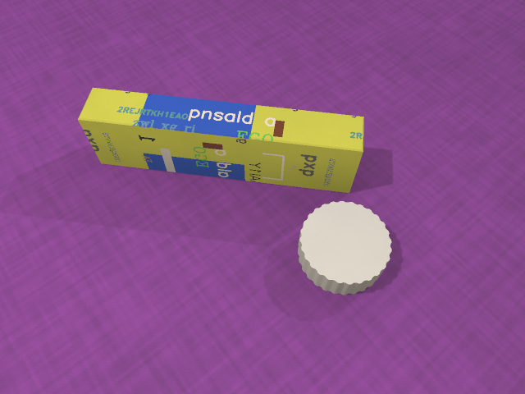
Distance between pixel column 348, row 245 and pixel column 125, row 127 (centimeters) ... 14.8 cm
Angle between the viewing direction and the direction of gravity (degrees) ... 31°
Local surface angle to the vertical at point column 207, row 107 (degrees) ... 90°
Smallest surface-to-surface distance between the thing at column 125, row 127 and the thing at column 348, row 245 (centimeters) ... 1.7 cm
